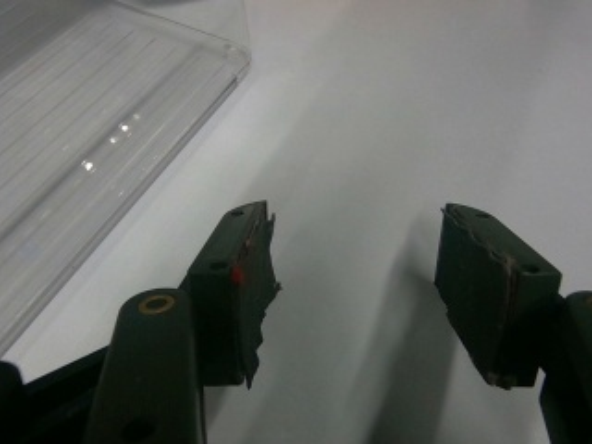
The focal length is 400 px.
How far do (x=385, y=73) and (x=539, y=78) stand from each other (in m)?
0.060

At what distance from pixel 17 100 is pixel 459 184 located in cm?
15.5

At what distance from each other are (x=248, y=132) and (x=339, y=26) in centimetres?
6.8

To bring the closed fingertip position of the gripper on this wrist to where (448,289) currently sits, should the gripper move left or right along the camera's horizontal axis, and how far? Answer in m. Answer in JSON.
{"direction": "right", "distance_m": 0.018}

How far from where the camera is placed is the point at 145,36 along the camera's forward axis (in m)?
0.163

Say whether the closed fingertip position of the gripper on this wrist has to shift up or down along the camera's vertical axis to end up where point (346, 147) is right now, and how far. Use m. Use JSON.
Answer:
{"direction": "up", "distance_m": 0.027}

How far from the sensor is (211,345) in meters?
0.071

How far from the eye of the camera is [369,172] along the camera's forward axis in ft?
0.420

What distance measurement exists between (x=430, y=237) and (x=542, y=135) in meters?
0.061

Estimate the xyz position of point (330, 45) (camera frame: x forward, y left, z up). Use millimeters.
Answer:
(161, -14, 71)

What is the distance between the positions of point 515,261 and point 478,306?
1.3 cm

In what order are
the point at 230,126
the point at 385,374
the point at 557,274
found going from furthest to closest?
the point at 230,126 → the point at 385,374 → the point at 557,274

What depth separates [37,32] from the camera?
16.6 centimetres

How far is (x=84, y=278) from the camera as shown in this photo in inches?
4.39

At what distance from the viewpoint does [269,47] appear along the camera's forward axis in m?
0.160

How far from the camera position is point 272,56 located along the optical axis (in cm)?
15.8

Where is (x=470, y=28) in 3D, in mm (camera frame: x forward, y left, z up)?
(165, -74, 82)

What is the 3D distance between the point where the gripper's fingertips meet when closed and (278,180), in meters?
0.031

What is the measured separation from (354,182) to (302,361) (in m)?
0.057

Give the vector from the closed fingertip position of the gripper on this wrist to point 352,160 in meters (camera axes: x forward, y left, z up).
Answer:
(0.020, -0.002, 0.022)

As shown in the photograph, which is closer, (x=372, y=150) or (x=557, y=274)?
(x=557, y=274)

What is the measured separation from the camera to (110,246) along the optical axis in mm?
117

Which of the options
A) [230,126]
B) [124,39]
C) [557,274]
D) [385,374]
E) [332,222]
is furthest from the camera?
[124,39]

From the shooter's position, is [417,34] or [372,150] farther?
[417,34]

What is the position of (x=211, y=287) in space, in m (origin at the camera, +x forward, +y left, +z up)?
(0.068, 0.014, -0.011)

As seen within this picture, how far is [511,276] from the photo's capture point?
0.063 metres

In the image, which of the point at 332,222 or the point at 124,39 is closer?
the point at 332,222
